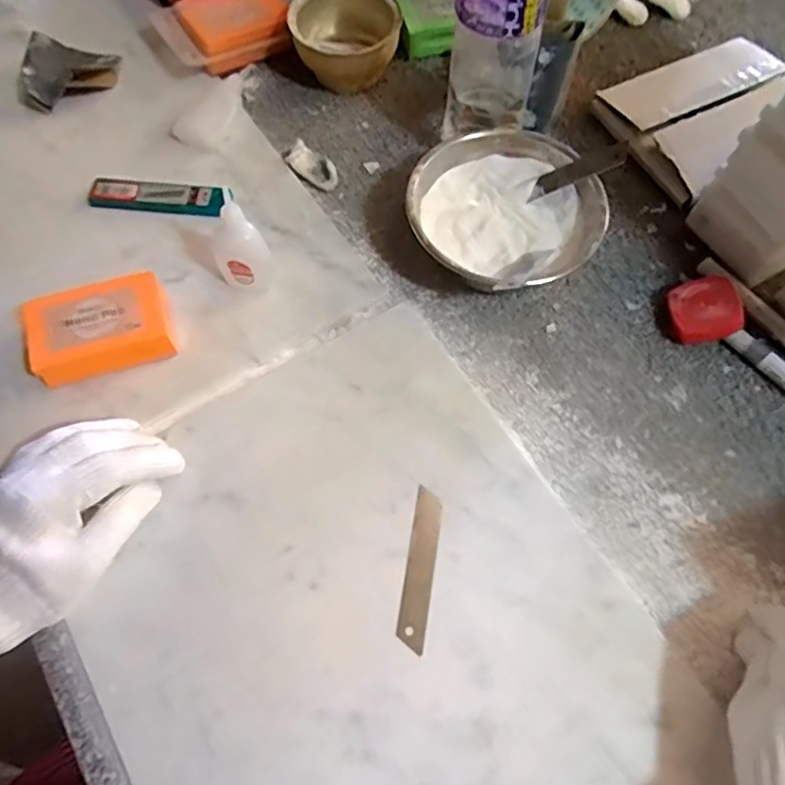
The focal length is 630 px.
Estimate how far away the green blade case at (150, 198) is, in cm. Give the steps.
Opposite edges: (90, 188), (231, 200)
Real size ≈ 11.7 cm
Size in the image = √((231 - 90)² + (200 - 188)²) = 142 px
Distance from the camera = focal length · real size / size in the image = 630 · 11.7 / 142 = 51.9 cm
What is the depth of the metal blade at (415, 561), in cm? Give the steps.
Opposite edges: (431, 491), (409, 648)
Real size ≈ 10.1 cm
Size in the image = √((431 - 409)² + (648 - 491)²) = 159 px
Distance from the camera = focal length · real size / size in the image = 630 · 10.1 / 159 = 40.0 cm
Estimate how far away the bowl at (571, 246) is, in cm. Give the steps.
Opposite edges: (405, 209), (609, 209)
Real size ≈ 16.2 cm
Size in the image = 609 - 405 = 204 px
Distance from the camera = focal length · real size / size in the image = 630 · 16.2 / 204 = 50.0 cm
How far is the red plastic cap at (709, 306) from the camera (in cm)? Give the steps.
Opposite edges: (666, 309), (743, 309)
Real size ≈ 5.9 cm
Size in the image = 743 - 666 = 77 px
Distance from the camera = focal length · real size / size in the image = 630 · 5.9 / 77 = 48.3 cm
